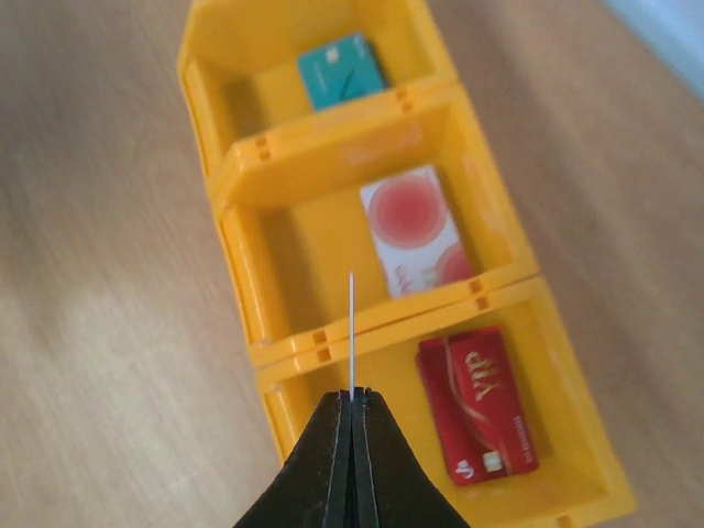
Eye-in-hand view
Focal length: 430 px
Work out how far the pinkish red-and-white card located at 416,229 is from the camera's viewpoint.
29.8 centimetres.
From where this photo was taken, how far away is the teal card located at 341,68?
33.1 centimetres.
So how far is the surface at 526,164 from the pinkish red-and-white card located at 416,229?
10.0 centimetres.
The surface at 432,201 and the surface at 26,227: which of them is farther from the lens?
The surface at 26,227.
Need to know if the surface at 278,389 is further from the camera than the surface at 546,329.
Yes.
